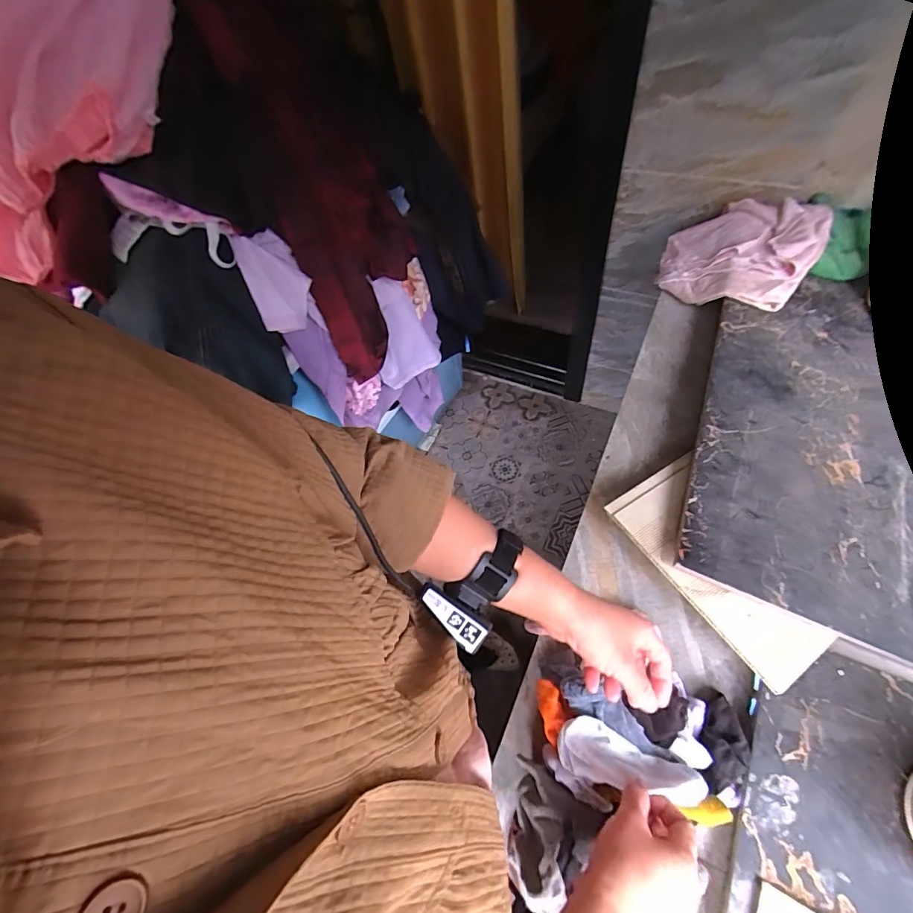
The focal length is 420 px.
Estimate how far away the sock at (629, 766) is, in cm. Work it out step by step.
Edge pixels: (556, 749), (707, 785)
Physical size ≈ 15.4 cm
Size in pixels = √((707 - 556)² + (785 - 749)²) = 155 px
Depth = focal length · physical size / size in pixels = 420 · 15.4 / 155 = 41.7 cm
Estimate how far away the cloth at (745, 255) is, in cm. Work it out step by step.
Edge pixels: (662, 255), (821, 255)
Physical size ≈ 30.1 cm
Size in pixels = 821 - 662 = 159 px
Depth = focal length · physical size / size in pixels = 420 · 30.1 / 159 = 79.5 cm
